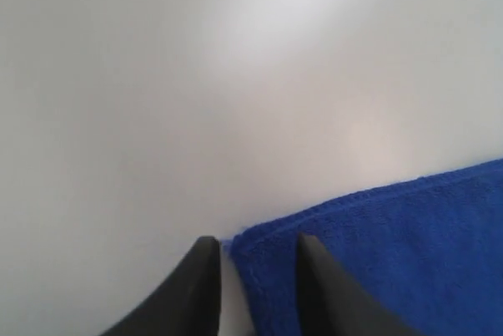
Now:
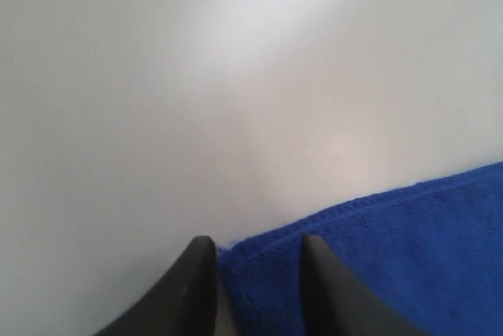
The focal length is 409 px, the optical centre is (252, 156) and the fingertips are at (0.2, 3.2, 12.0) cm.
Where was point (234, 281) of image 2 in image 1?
[243, 261]
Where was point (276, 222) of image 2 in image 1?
[281, 211]
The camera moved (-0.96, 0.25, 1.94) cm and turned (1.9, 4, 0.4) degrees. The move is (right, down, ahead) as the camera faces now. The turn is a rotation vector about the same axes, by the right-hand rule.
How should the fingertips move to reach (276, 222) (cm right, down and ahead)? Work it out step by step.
Match in image 1: (281, 211)
Lens distortion: small
Corrected for the turn = (281, 211) rotated by (-1.9, -4, -0.4) degrees = (253, 225)
Parallax in x = 253 - 276 = -23 px
Pixels from centre = 253 - 252 = 1 px
Depth = (focal length · move right - pixels from centre · move ahead) / parallax = (409 · (-0.96) - 1 · 1.94) / (-23) = (-392.64 - 1.94) / (-23) = -394.58 / (-23) = 17.2 cm
Right of the camera = (x - centre x) · depth / focal length = (276 - 252) · 17.2 / 409 = 1.0 cm
Down from the camera = (y - centre y) · depth / focal length = (222 - 156) · 17.2 / 409 = 2.8 cm
From the fingertips = (right, down, depth) - fingertips = (1.0, 2.8, 17.2) - (0.2, 3.2, 12.0) = (0.8, -0.4, 5.2) cm
Would closing now pinch that exact spot? no
